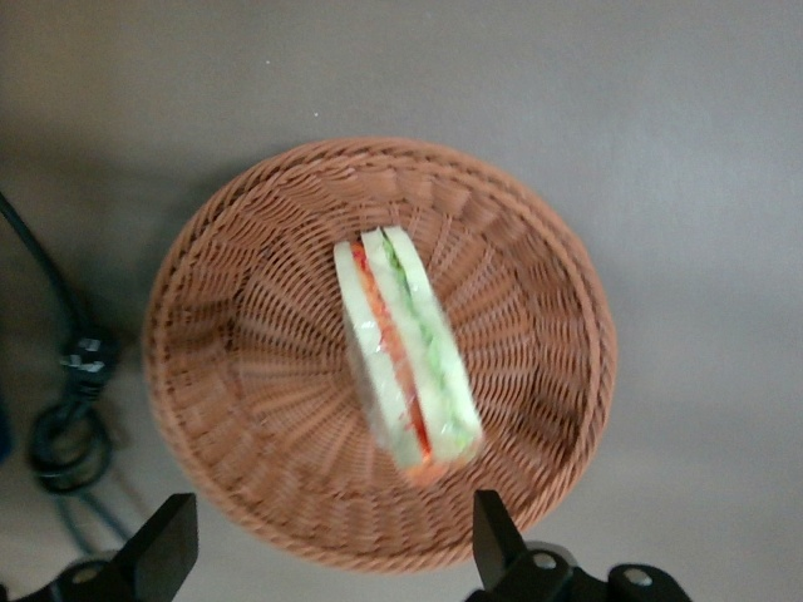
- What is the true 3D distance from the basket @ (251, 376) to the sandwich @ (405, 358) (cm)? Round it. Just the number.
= 13
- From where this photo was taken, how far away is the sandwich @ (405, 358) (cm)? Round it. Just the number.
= 25
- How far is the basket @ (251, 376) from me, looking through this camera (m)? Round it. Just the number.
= 0.33
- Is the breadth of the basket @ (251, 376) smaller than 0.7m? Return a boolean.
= True
